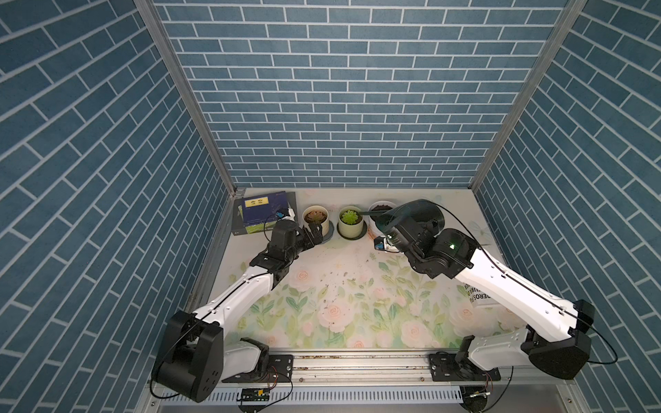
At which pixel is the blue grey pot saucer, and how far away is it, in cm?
(327, 237), 104.3 cm
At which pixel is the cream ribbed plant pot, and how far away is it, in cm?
(325, 226), 100.5 cm
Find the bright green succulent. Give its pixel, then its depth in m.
(350, 216), 1.003 m
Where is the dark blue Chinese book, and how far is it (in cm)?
(261, 208), 105.3 cm
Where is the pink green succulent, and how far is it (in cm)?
(317, 216), 101.3 cm
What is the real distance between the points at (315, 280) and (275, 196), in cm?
39.5
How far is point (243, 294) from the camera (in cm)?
51.3
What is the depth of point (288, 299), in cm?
89.0
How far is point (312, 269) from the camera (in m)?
0.953
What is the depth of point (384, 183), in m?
1.258
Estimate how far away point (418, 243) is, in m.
0.505
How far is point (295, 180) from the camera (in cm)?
123.7
